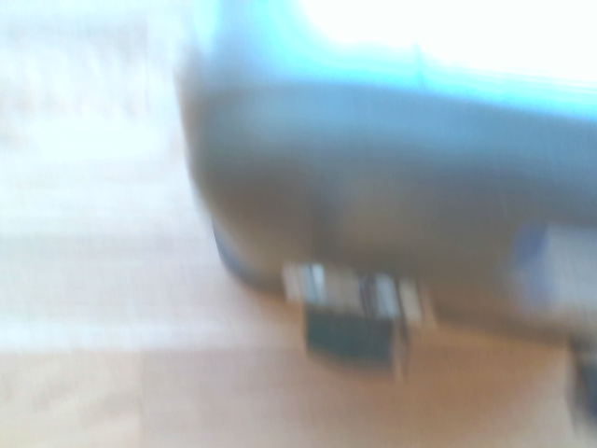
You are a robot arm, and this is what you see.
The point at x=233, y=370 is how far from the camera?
6.9 inches or so.
